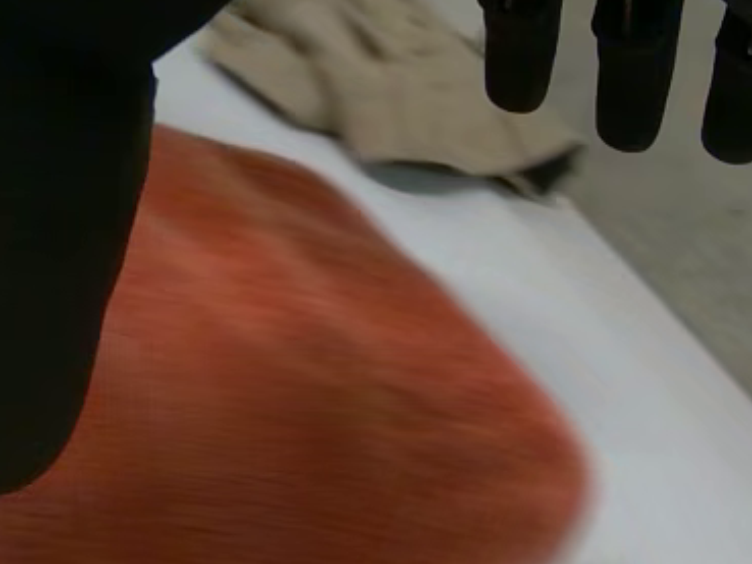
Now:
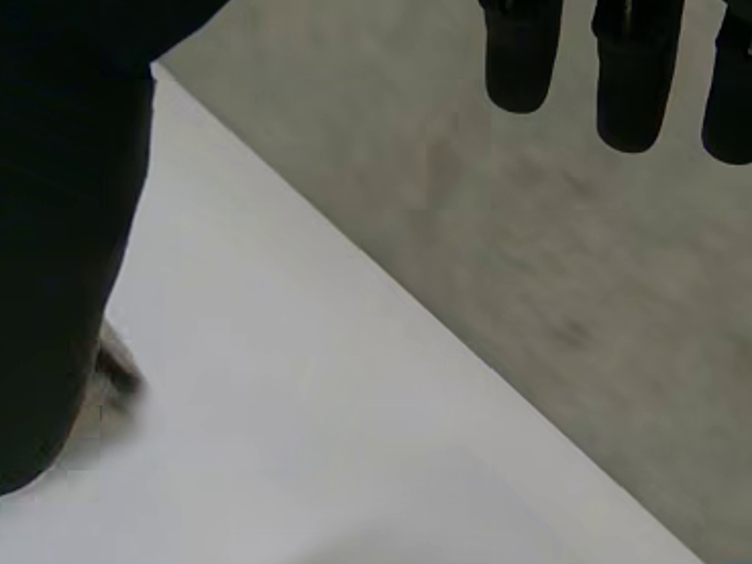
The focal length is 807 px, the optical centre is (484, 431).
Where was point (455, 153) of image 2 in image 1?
out of view
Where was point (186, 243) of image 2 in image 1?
[699, 500]
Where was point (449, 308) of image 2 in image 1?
out of view
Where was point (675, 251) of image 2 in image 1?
out of view
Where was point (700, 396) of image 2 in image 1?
out of view
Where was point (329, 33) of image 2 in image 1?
out of view
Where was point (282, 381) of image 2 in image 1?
out of view
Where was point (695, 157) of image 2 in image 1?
out of view
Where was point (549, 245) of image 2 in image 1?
out of view
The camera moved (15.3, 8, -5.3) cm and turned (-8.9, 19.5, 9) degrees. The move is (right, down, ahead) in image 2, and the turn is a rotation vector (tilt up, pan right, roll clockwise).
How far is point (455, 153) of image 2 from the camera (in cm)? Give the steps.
In image 1: out of view, so can't triangulate
Depth ≈ 69.7 cm
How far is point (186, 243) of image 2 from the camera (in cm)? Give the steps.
In image 1: (699, 500)
Lens distortion: small
Corrected for the turn = (699, 500) rotated by (8.9, -19.5, -9) degrees = (418, 361)
Disparity in x = 418 − 186 = 232 px
Pixels from centre = 418 − 484 = -66 px
Depth = (focal length × move right − pixels from centre × move ahead) / disparity = (807 × 15.3 − (-66) × (-5.3)) / 232 = (12347.1 − 349.8) / 232 = 11997.3 / 232 = 51.7 cm
